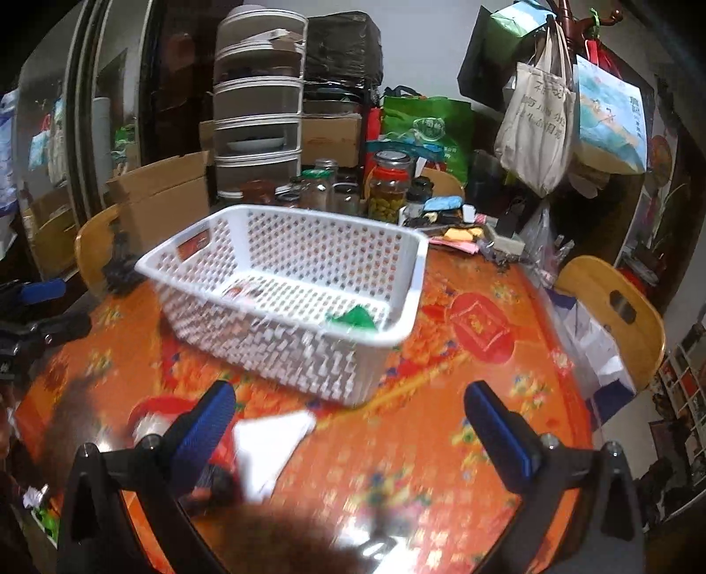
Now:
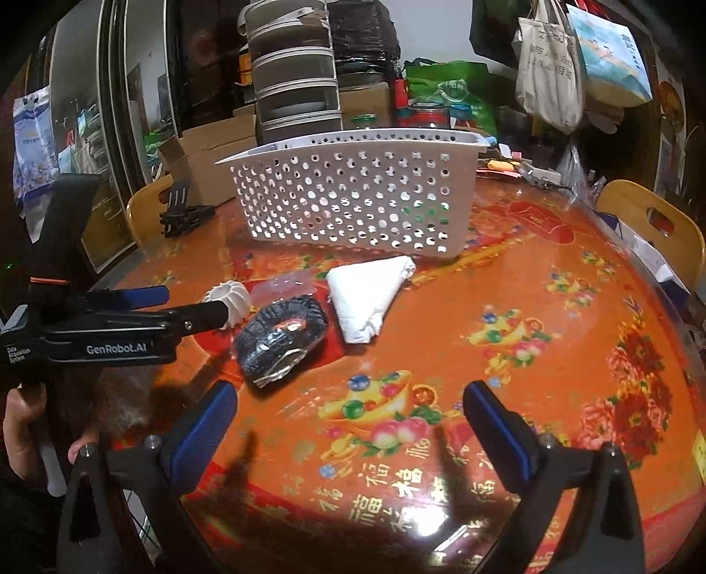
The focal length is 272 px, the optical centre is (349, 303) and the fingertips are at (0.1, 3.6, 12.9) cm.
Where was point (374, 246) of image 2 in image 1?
[286, 380]
